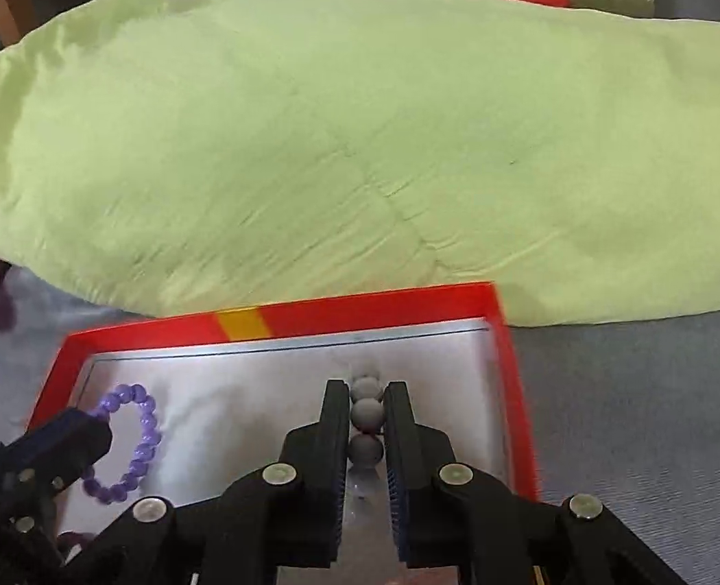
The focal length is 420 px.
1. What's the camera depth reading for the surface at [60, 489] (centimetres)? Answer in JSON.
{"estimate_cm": 11.5}
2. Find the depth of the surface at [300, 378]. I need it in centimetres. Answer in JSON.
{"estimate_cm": 19.8}
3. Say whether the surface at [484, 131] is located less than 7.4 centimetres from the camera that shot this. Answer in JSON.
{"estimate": false}
